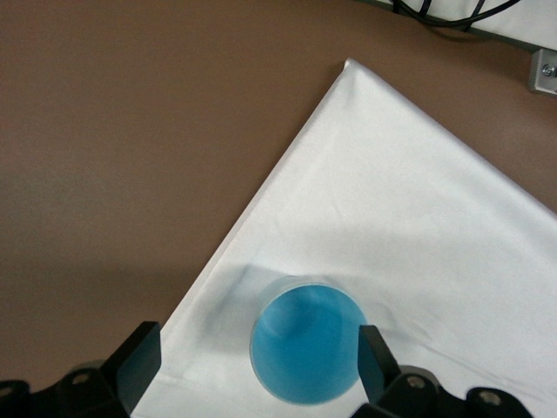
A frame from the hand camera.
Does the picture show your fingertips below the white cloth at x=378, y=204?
Yes.
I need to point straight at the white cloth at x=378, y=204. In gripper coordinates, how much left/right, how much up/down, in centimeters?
Right 9.7 centimeters and up 5.7 centimeters.
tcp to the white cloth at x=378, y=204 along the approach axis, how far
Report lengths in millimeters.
146 millimeters.
